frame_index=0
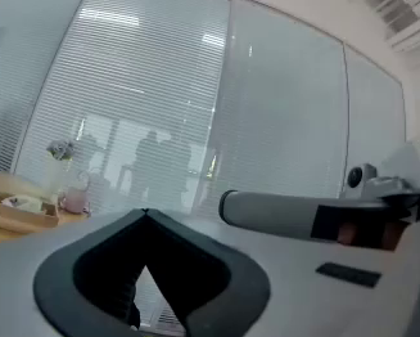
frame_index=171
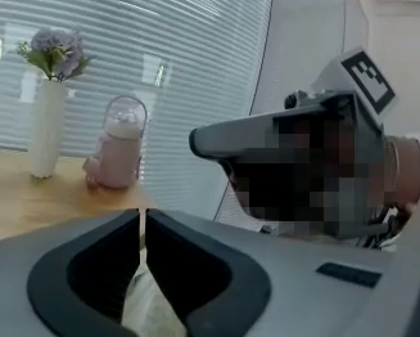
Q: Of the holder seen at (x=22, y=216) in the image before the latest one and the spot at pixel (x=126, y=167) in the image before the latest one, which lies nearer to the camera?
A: The holder seen at (x=22, y=216) in the image before the latest one is nearer.
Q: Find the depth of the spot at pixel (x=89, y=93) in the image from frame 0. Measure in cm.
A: Approximately 86.8 centimeters.
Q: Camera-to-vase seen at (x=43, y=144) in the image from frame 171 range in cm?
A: It's 28.2 centimeters away.
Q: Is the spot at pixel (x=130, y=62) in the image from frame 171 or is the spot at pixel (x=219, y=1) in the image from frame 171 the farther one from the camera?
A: The spot at pixel (x=219, y=1) in the image from frame 171 is more distant.
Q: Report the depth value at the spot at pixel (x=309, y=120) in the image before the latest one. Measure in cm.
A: The camera is 129.0 centimeters from the spot at pixel (x=309, y=120) in the image before the latest one.
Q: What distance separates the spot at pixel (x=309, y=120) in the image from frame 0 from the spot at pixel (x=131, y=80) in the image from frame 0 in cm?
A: That's roughly 116.5 centimeters.
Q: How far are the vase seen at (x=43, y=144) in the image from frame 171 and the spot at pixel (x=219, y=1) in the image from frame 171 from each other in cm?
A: roughly 70.3 centimeters
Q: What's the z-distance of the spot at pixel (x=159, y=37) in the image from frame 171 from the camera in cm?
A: Around 46.8 centimeters.
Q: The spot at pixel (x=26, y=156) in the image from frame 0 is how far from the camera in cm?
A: Its depth is about 78.4 centimeters.
